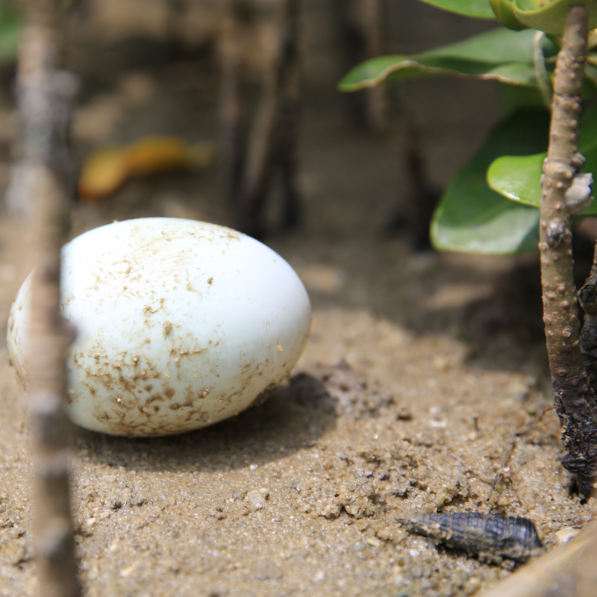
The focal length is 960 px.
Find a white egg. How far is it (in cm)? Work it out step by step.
Location: (169, 325)
Endpoints: (8, 343), (308, 310)
Apparent size = sqrt((308 - 8)^2 + (343 - 310)^2) = 302 px
Actual size ≈ 5.8 cm
Depth = focal length * actual size / apparent size = 960 * 5.8 / 302 = 18.4 cm
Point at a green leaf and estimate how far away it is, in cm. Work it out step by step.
Location: (457, 60)
Endpoints: (341, 81), (556, 48)
Apparent size = sqrt((556 - 341)^2 + (81 - 48)^2) = 218 px
Actual size ≈ 5.1 cm
Depth = focal length * actual size / apparent size = 960 * 5.1 / 218 = 22.5 cm
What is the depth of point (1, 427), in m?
0.203
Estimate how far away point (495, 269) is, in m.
0.280
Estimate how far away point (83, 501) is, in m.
0.182
